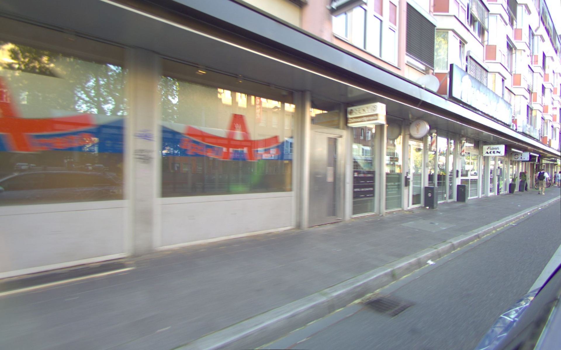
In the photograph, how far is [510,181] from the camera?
64.1 feet

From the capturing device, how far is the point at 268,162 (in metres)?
7.21

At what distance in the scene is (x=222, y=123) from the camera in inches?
205

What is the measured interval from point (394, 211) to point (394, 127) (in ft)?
9.30

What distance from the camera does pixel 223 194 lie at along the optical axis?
17.1 ft

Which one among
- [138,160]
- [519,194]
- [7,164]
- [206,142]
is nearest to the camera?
[7,164]

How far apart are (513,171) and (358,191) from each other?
1820 cm

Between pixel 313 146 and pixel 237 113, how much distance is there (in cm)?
201

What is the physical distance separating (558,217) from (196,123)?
11830mm

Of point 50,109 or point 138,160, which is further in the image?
point 138,160

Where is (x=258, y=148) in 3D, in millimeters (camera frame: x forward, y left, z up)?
(5751, 364, 445)

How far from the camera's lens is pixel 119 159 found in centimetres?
412

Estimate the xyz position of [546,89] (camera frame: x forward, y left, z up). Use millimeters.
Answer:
(26927, -25039, 7363)

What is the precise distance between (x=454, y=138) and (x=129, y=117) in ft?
43.3

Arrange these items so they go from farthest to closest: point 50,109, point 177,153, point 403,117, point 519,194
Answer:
point 519,194 > point 403,117 > point 177,153 > point 50,109

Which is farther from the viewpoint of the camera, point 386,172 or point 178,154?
point 386,172

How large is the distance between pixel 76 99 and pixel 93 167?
0.87 m

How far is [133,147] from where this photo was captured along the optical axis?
4.19 metres

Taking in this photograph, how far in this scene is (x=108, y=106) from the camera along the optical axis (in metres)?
4.04

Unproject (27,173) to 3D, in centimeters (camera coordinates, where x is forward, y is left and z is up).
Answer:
(350, 301, -2)

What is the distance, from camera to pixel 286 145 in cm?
621

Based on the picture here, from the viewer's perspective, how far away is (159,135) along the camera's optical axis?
14.6 ft
